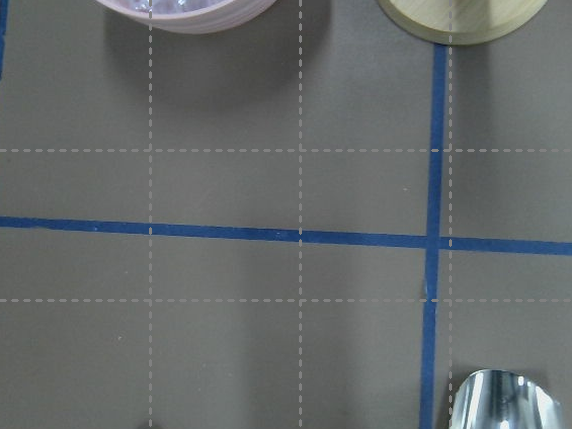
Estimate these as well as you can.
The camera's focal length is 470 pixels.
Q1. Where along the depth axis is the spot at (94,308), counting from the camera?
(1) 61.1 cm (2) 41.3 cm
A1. (2)

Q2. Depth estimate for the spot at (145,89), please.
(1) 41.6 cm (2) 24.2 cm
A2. (1)

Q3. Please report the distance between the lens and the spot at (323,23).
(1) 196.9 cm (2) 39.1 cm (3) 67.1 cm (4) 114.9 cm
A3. (2)

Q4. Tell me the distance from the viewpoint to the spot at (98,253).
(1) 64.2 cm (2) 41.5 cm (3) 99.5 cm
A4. (2)

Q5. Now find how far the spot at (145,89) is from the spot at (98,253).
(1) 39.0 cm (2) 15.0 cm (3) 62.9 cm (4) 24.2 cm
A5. (2)

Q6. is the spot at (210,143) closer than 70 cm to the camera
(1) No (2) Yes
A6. (2)

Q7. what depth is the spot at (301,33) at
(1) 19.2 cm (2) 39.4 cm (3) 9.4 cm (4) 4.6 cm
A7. (2)

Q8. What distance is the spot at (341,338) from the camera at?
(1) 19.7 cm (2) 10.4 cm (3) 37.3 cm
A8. (3)

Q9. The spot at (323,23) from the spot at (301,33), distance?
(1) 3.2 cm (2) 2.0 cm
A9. (2)

